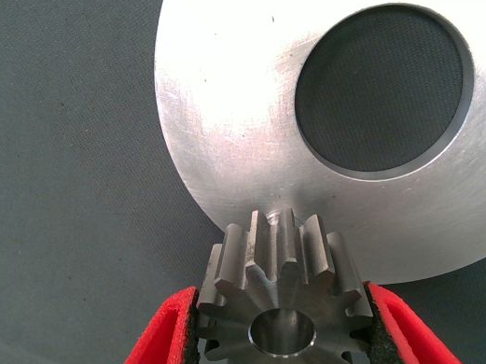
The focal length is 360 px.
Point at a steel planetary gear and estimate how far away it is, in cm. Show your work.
Location: (283, 302)
Endpoints: (198, 308), (364, 292)
Apparent size = sqrt((364 - 198)^2 + (308 - 292)^2) = 167 px
Real size: about 3.8 cm
Distance from the camera = focal length * real size / apparent size = 360 * 3.8 / 167 = 8.2 cm
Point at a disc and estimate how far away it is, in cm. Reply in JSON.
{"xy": [237, 41], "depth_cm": 9.9}
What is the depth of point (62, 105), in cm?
12.3
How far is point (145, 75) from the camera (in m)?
0.114
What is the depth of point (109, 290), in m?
0.162
